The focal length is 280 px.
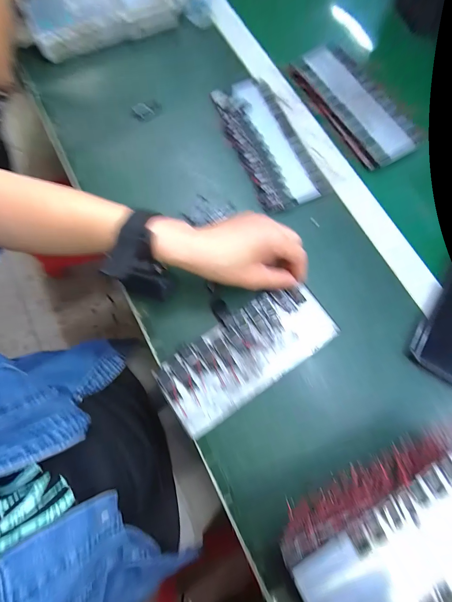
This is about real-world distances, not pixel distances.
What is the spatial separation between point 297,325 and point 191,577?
0.937 meters

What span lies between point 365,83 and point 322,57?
0.073 meters

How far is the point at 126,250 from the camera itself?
0.872 ft

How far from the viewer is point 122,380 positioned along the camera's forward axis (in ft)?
1.351

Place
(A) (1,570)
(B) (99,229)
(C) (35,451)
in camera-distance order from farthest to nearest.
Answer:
(B) (99,229) > (C) (35,451) > (A) (1,570)

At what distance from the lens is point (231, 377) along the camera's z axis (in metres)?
0.302

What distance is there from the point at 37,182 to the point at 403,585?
0.460 metres

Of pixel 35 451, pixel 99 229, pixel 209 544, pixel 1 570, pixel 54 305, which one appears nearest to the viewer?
pixel 1 570

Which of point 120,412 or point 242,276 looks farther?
point 120,412

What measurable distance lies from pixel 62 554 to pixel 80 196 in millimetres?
285

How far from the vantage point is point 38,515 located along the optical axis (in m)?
0.183

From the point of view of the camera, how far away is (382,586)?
21.3 centimetres

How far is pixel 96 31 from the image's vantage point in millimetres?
403

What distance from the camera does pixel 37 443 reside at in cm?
20.8

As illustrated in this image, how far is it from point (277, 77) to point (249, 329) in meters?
0.409

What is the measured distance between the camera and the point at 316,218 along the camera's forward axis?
0.355 metres

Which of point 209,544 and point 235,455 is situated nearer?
point 235,455

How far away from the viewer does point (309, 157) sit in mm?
373

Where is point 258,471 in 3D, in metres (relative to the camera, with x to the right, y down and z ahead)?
(0.033, 0.175, 0.282)

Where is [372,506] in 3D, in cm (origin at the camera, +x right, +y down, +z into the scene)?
(12.3, 17.4, 23.2)

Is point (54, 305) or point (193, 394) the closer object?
point (193, 394)

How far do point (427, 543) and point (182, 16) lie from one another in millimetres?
698

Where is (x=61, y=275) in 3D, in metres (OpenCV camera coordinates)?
(-0.606, -0.094, 1.015)
